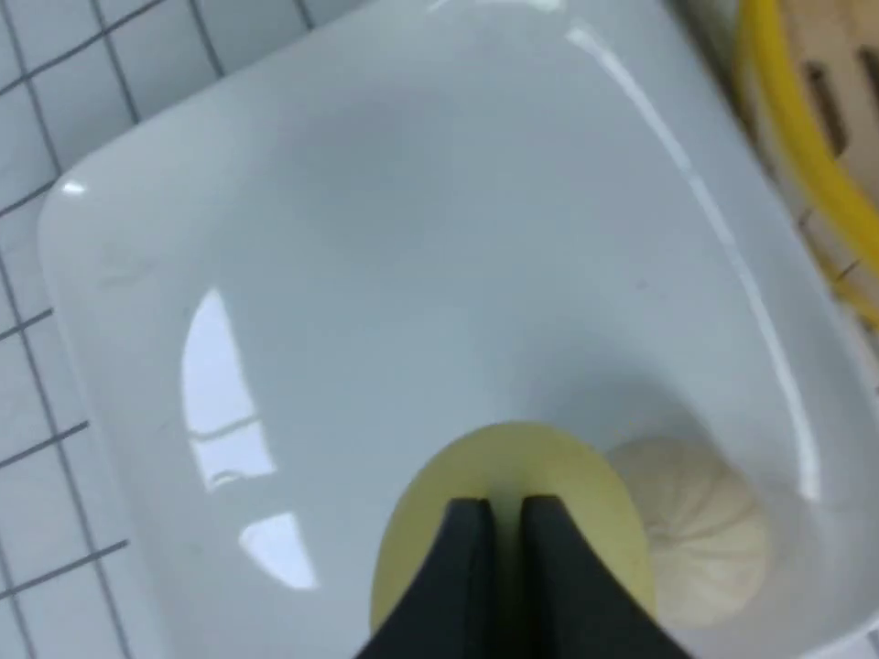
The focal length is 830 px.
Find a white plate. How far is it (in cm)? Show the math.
Pixel: (439, 236)
Edges: (121, 484), (804, 255)
Apparent span = √((804 - 121)² + (484 - 255)²) = 720 px
Actual span ≈ 24.3 cm
Depth = focal length × actual span / apparent span = 830 × 24.3 / 720 = 28.0 cm
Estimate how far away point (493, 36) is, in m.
0.291
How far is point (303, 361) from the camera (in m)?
0.300
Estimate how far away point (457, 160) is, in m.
0.292
